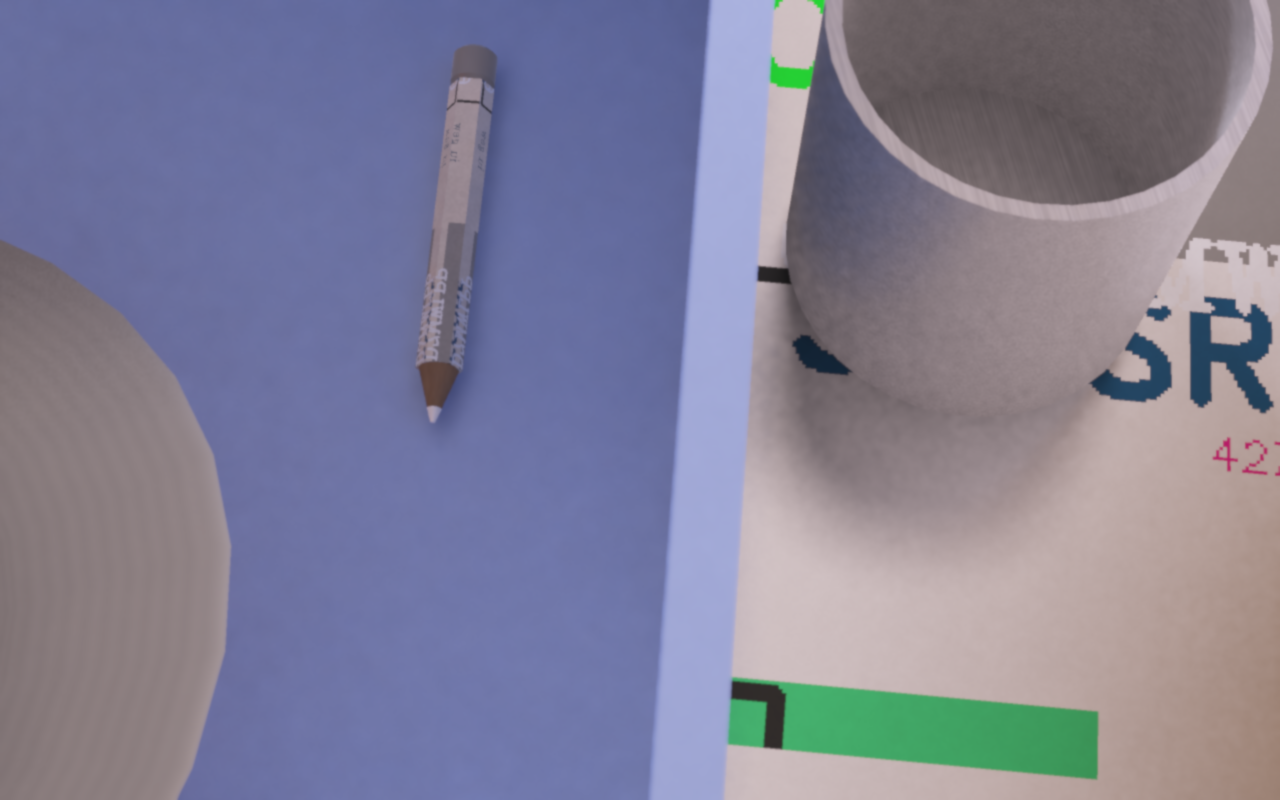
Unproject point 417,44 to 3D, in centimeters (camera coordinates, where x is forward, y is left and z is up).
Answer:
(48.7, 5.0, 8.0)

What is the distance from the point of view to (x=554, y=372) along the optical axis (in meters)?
0.457

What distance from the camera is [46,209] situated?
0.469 metres

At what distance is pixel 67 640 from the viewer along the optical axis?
31.0cm

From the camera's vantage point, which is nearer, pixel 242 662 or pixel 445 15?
pixel 242 662

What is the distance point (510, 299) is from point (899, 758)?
126 mm

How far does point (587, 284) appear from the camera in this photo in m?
0.465

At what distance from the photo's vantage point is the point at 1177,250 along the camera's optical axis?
1.368 feet

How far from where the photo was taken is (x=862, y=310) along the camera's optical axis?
43.5 cm

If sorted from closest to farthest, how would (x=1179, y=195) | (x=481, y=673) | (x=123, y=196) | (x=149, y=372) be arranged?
(x=149, y=372) < (x=1179, y=195) < (x=481, y=673) < (x=123, y=196)

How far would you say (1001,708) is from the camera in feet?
1.424

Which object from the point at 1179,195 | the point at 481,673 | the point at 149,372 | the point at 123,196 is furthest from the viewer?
the point at 123,196

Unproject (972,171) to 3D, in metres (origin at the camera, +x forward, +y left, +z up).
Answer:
(0.475, -0.073, 0.050)

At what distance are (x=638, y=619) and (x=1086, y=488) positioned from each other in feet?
0.323

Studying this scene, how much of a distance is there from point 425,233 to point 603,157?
0.043m

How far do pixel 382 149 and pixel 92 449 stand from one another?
6.11 inches

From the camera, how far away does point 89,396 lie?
346mm

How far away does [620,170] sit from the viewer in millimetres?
475

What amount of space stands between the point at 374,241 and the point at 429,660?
9.4 centimetres

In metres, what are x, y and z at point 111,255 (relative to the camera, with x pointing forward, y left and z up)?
(0.466, 0.114, 0.031)

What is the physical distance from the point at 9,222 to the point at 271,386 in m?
0.070

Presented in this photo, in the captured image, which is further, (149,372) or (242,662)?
(242,662)

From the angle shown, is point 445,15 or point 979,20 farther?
point 445,15
